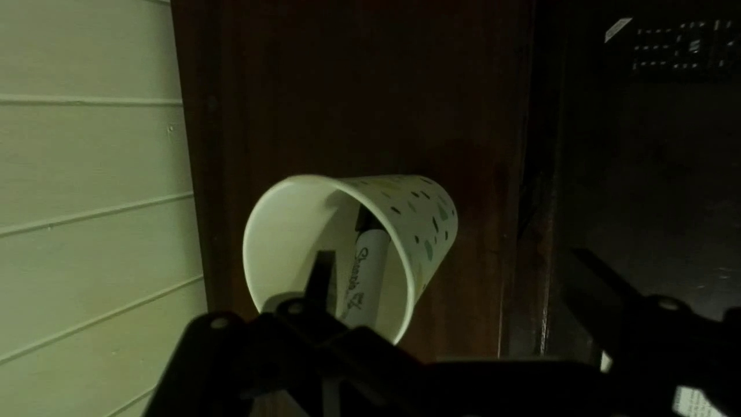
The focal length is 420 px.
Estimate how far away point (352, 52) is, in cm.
29.0
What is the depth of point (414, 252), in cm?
18.2
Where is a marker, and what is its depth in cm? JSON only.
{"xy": [366, 272], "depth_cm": 20.9}
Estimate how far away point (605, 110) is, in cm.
43.5
